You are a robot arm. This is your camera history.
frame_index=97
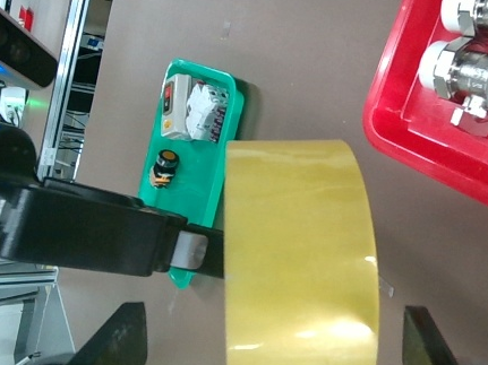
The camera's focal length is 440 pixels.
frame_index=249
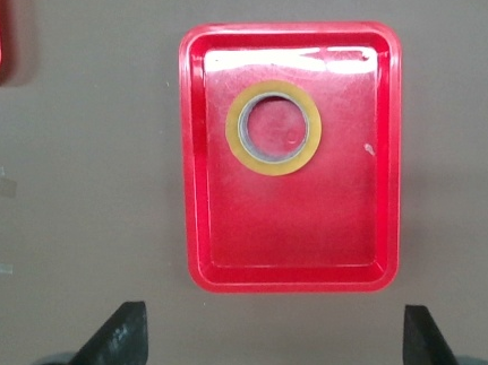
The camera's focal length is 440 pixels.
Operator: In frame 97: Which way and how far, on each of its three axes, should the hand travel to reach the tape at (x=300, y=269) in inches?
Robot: 0 right, 1 up and 2 back
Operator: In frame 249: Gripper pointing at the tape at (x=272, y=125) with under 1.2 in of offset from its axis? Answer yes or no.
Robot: No.
